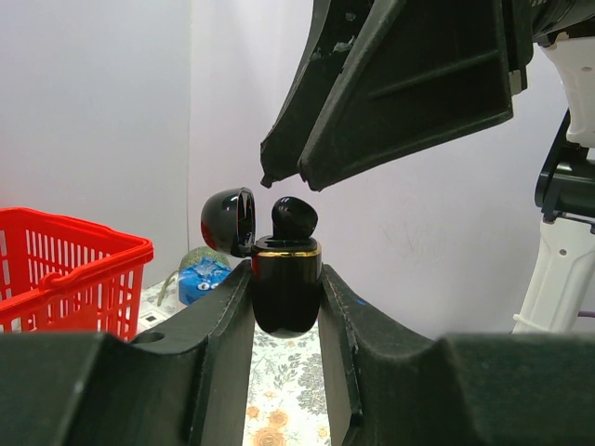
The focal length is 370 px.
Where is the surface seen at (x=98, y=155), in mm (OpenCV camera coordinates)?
(-393, -145, 741)

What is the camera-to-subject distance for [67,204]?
2.302 ft

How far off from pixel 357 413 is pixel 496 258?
746 mm

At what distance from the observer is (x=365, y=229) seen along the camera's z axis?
31.56 inches

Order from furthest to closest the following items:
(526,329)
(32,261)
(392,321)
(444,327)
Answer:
(444,327) → (32,261) → (526,329) → (392,321)

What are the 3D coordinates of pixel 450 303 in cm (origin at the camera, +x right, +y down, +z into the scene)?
(33.5, 16.1, 75.8)

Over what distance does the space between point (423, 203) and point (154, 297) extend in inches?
24.82

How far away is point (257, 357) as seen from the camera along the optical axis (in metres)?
0.661

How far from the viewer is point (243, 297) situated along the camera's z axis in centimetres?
10.5

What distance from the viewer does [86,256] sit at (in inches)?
21.73

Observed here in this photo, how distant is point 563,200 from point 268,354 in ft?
1.685

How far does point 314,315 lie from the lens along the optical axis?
0.420ft

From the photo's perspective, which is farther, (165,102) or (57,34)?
(165,102)

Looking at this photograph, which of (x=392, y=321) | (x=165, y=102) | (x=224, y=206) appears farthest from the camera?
(x=165, y=102)

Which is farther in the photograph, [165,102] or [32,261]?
[165,102]

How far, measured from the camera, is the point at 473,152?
0.675 metres

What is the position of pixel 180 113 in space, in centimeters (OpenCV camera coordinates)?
(-27.7, -28.5, 92.0)

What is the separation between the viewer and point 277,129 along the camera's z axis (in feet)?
0.502

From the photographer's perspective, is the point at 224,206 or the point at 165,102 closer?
the point at 224,206

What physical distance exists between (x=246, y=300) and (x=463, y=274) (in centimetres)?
72.5

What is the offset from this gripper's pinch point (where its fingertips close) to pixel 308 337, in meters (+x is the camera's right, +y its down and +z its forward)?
(0.038, 0.206, 0.584)

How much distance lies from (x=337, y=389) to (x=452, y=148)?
2.310ft

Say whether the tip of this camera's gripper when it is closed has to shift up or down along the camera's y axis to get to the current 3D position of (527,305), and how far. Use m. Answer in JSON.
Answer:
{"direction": "down", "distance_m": 0.076}

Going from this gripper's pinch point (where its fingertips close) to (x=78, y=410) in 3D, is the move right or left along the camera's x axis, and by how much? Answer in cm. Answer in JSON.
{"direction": "left", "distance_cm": 1.6}

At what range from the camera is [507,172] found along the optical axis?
659 millimetres

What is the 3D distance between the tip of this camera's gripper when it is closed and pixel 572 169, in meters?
0.394

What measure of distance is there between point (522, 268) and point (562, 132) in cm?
36.7
